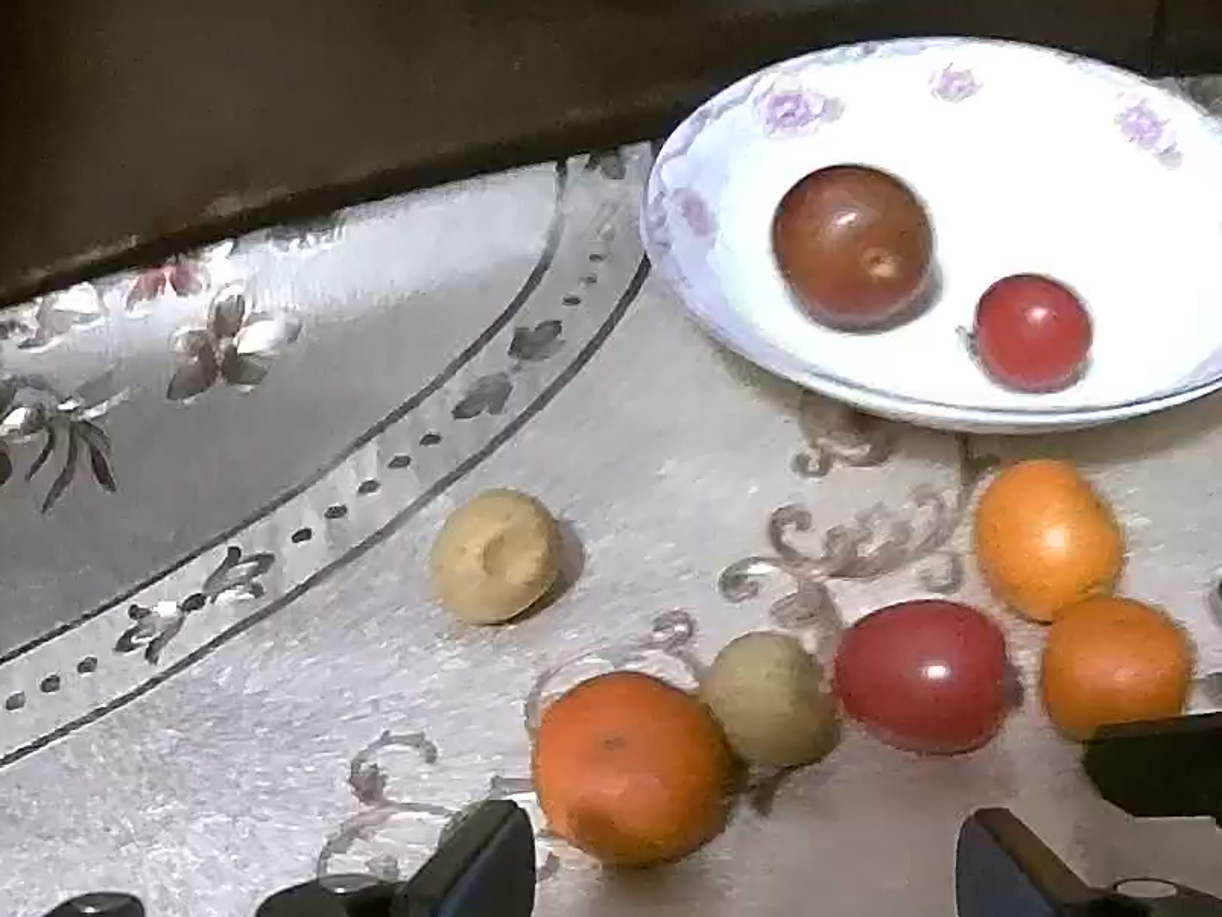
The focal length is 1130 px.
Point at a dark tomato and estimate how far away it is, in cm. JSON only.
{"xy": [853, 245], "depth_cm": 26.5}
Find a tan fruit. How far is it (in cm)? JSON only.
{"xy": [769, 698], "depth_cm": 20.3}
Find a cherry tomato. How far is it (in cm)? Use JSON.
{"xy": [1032, 333], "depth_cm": 25.7}
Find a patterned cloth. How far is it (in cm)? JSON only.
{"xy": [126, 729], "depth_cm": 22.0}
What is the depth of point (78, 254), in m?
0.313
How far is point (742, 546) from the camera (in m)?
0.252
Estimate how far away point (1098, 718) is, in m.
0.203
